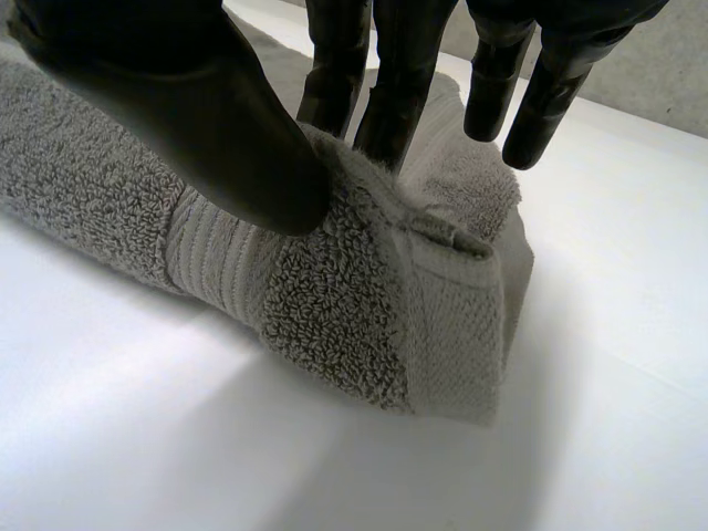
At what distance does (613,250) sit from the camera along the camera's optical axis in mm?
389

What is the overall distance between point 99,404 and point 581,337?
0.31 meters

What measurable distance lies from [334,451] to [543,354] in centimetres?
15.5

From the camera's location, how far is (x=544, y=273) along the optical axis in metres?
0.36

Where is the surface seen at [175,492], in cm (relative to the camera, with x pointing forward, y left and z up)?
(21.5, 8.7, -11.5)

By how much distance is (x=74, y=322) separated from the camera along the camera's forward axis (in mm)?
273

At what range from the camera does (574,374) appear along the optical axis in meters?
0.28

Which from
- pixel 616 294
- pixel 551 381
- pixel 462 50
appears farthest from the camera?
pixel 462 50

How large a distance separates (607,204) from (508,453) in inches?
12.20

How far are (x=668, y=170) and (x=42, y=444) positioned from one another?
619 millimetres

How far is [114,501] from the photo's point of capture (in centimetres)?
21.0

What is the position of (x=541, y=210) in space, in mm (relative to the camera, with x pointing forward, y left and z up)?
(418, -184, 49)

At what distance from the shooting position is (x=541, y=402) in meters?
0.27

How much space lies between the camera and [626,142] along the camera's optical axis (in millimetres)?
527

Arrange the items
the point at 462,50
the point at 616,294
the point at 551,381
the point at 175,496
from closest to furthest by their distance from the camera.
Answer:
1. the point at 175,496
2. the point at 551,381
3. the point at 616,294
4. the point at 462,50

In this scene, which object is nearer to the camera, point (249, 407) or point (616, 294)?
point (249, 407)

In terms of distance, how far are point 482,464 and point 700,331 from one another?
0.22m

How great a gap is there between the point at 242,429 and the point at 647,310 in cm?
31.1

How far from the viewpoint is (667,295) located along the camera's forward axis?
1.149 feet

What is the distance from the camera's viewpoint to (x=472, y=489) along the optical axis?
0.23m

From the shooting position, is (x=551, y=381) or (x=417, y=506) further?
(x=551, y=381)

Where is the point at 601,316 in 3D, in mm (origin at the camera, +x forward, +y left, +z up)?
(325, -189, -41)

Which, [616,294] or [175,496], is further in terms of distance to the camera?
[616,294]
